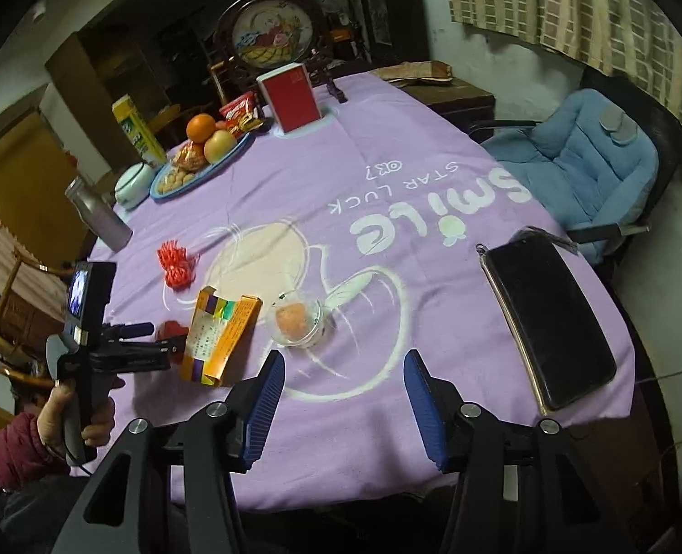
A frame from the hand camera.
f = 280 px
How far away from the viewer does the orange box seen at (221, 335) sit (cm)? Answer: 28.5
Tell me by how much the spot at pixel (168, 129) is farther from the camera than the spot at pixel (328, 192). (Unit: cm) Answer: 137.1
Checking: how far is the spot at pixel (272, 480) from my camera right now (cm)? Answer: 18.7
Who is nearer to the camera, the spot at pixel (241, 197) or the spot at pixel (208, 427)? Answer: spot at pixel (208, 427)
